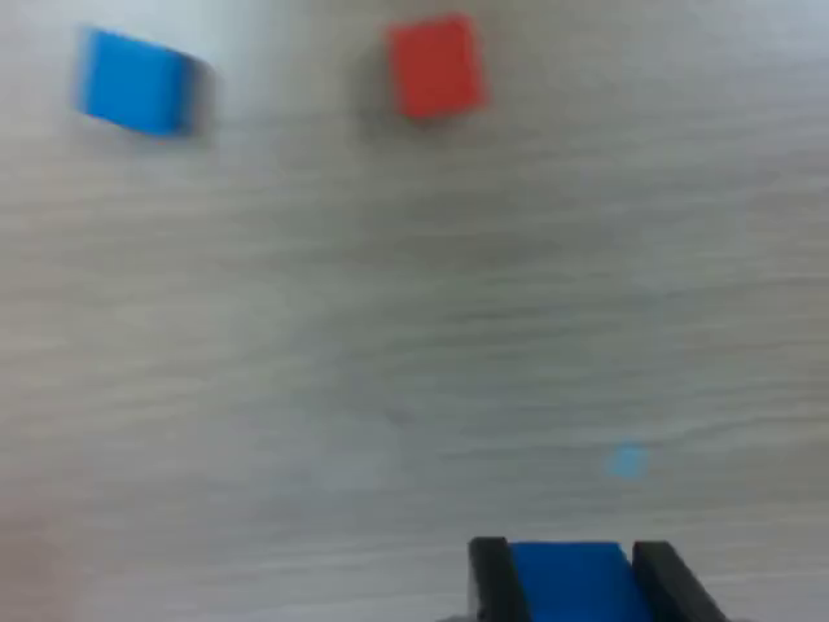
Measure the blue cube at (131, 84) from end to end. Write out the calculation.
True span ≈ 3.2 cm
Edge pixels: (86, 74), (190, 97)
Apparent span = √((190 - 86)² + (97 - 74)²) = 107 px
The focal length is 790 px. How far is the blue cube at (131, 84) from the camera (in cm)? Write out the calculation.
Depth = focal length · true span / apparent span = 790 · 3.2 / 107 = 23.6 cm
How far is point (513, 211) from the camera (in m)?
0.275
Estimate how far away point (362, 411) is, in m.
0.295
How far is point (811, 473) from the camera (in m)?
0.302
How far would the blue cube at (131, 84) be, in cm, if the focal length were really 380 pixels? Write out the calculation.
Depth = focal length · true span / apparent span = 380 · 3.2 / 107 = 11.4 cm
